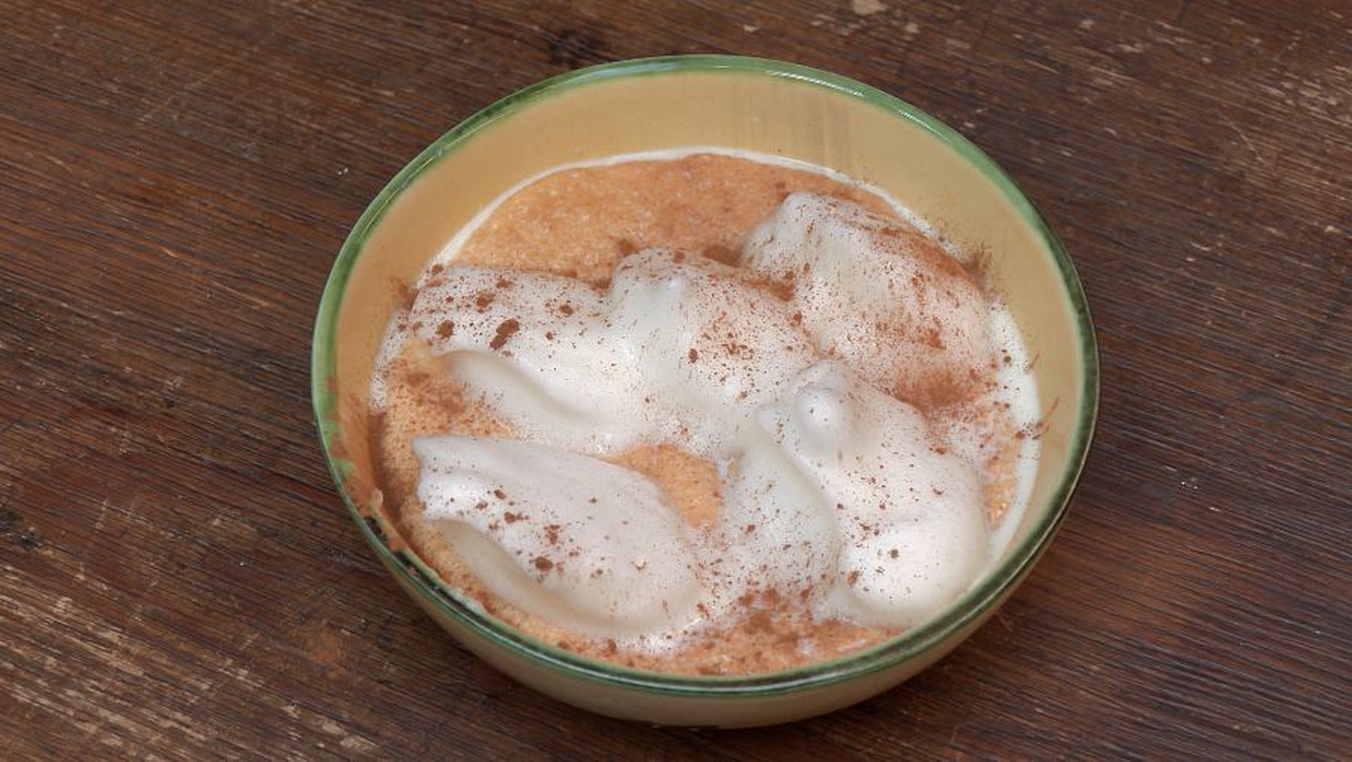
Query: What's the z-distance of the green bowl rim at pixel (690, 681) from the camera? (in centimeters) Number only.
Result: 40.8
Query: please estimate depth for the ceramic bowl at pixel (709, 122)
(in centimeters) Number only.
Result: 51.3
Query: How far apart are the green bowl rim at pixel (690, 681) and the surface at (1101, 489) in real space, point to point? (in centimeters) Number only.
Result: 13.0
